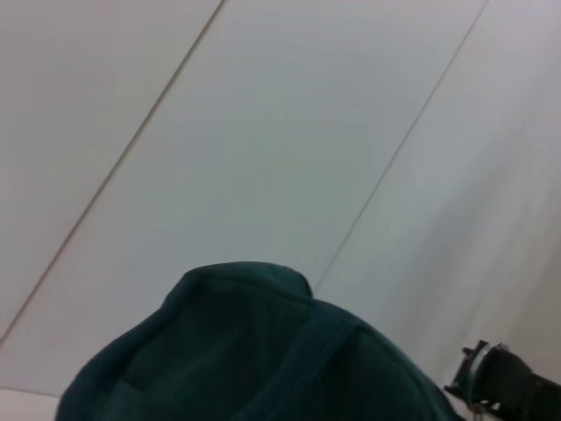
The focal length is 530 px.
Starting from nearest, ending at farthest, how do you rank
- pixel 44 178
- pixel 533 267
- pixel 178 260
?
1. pixel 44 178
2. pixel 178 260
3. pixel 533 267

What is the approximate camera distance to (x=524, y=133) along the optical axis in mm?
1055

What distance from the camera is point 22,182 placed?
1.310 feet

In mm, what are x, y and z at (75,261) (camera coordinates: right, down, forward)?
(-169, 42, 457)

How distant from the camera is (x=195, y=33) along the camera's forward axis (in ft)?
1.474

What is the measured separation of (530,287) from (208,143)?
134.9cm

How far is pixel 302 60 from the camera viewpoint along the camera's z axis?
1.801 feet

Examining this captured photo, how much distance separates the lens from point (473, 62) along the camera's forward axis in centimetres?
80.0

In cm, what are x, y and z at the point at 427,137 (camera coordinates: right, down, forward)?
(22.4, -11.2, 78.9)

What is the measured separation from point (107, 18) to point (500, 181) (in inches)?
34.73

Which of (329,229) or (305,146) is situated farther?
(329,229)

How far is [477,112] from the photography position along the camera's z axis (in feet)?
2.864

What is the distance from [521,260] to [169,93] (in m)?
1.191

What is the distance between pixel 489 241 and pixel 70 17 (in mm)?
1002

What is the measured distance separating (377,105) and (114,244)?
1.214 feet

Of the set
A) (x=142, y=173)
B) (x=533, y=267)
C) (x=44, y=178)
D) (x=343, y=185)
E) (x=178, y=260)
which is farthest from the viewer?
(x=533, y=267)

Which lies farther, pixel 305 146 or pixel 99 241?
pixel 305 146

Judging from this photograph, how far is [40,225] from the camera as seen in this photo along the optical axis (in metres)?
0.422

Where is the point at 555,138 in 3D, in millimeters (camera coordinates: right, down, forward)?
(620, -166, 1195)

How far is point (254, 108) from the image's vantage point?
1.735 feet

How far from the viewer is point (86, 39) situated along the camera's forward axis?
0.391 m

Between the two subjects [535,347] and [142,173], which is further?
[535,347]

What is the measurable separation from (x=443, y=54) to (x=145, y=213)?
47.8cm
